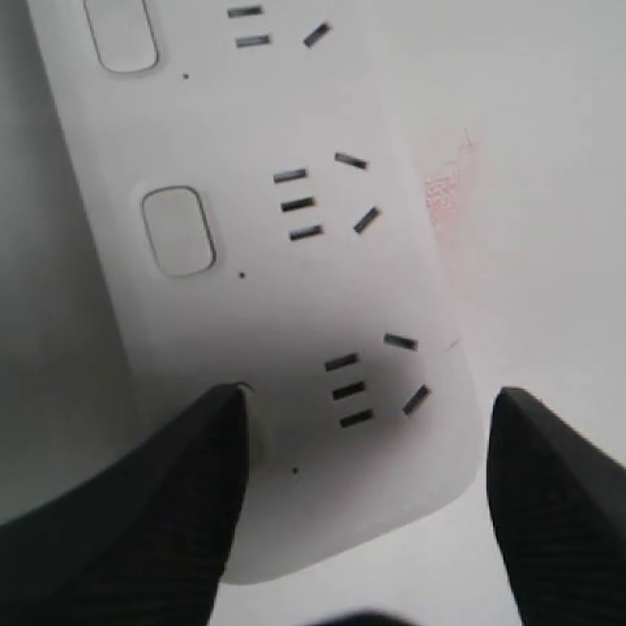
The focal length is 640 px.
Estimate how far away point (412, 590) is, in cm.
17.5
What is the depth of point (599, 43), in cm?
20.4
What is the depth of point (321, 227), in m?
0.138
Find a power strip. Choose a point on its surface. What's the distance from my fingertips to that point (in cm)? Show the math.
Where the fingertips would meet: at (369, 467), depth ≈ 12.0 cm
Power strip: at (251, 189), depth ≈ 13.3 cm
Ahead = object depth - fingertip depth = 13.3 - 12.0 = 1.3 cm
Right of the fingertips ≈ -2.4 cm
Down from the fingertips ≈ -5.4 cm
Straight-line distance = √(ahead² + right² + down²) = √(1.3² + (-2.4)² + (-5.4)²) = 6.1 cm
